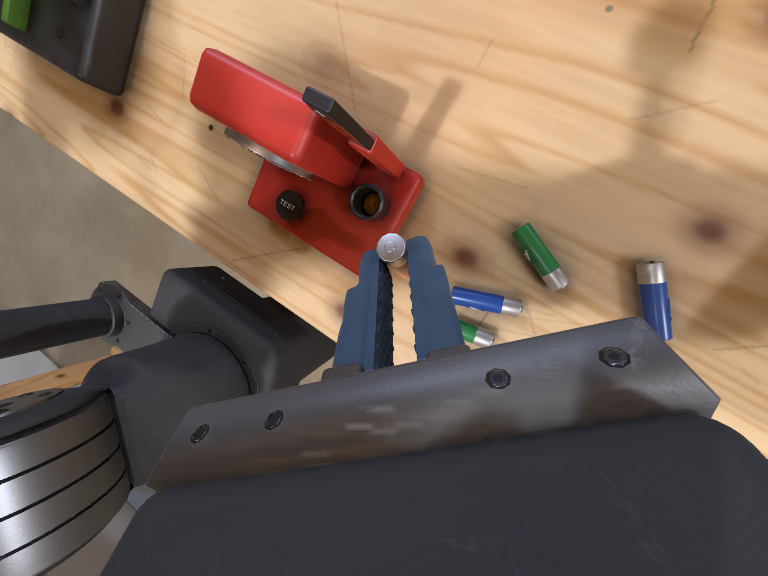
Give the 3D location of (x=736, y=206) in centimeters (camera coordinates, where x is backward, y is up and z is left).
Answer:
(-18.1, 4.9, -21.0)

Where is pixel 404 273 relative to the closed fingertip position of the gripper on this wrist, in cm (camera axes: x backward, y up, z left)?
(-1.2, -0.6, -0.4)

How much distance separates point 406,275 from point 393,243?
0.131 ft

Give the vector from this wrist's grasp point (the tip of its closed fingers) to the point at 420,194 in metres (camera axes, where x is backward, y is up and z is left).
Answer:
(-0.082, 0.058, -0.021)

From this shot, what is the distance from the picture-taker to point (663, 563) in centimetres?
3.4

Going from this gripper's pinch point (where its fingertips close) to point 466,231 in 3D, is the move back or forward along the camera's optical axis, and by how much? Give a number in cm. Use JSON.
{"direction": "forward", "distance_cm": 7.5}

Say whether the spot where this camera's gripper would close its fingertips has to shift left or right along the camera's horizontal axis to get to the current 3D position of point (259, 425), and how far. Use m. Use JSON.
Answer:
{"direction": "left", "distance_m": 0.036}

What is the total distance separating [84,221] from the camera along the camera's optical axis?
169.2 cm

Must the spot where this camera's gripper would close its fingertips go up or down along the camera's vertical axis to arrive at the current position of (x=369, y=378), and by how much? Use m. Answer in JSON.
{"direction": "down", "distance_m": 0.035}

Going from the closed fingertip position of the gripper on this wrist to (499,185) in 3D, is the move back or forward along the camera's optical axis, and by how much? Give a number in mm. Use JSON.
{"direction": "forward", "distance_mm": 65}

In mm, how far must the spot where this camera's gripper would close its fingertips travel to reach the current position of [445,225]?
95

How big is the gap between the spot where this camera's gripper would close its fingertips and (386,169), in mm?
74

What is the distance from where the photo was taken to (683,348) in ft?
0.647

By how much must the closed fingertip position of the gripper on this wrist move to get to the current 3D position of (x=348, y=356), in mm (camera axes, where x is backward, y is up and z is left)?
(58, -36, 19)

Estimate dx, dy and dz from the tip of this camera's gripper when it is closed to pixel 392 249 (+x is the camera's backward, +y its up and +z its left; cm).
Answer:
(1.8, 0.3, 0.4)

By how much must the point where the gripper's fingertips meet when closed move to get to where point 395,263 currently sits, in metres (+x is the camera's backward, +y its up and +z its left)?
(0.014, -0.003, 0.002)

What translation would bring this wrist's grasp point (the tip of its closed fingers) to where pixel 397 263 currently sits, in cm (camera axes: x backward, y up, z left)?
(1.3, -0.3, 0.1)

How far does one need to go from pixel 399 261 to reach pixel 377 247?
12mm

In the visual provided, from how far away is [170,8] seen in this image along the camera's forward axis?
0.934 feet
